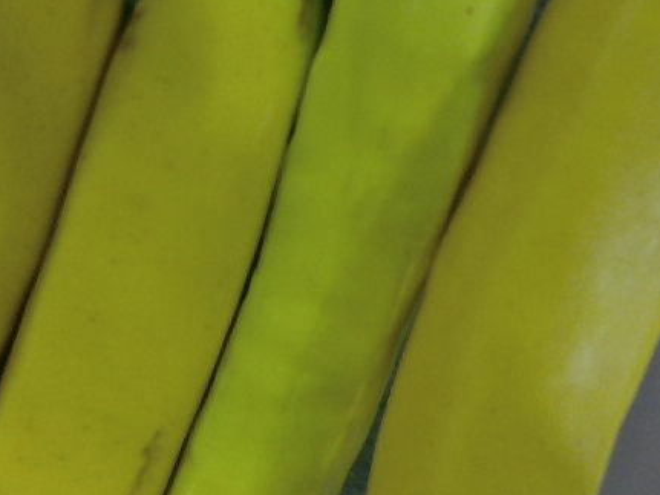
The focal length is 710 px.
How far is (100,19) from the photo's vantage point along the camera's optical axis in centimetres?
11.2

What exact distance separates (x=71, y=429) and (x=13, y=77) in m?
0.06

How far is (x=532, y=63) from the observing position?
10.9 centimetres

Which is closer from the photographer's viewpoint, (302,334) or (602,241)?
(602,241)

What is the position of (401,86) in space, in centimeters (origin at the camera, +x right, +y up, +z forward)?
(1.2, 2.7, 11.7)

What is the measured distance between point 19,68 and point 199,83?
27 millimetres

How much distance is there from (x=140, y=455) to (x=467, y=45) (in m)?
0.09

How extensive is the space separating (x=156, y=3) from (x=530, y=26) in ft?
0.21

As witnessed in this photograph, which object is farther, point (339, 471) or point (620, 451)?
point (620, 451)

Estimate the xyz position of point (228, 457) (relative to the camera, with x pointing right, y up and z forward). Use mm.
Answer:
(-19, -40, 140)

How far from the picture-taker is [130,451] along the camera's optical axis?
0.13 m

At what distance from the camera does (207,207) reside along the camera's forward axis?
4.98 inches

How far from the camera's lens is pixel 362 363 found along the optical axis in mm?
136

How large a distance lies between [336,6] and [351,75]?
0.041 feet

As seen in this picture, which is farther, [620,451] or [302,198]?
[620,451]

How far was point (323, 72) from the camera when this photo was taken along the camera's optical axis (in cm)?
12.3

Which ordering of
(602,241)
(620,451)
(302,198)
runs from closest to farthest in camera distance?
(602,241) < (302,198) < (620,451)

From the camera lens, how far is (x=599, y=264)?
0.338 feet

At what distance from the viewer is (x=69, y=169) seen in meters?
0.12

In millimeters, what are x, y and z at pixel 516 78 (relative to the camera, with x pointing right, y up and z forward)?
(31, 28, 114)

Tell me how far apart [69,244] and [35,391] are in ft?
0.08

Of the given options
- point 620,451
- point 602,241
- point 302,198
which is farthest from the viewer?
point 620,451

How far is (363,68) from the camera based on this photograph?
0.390ft
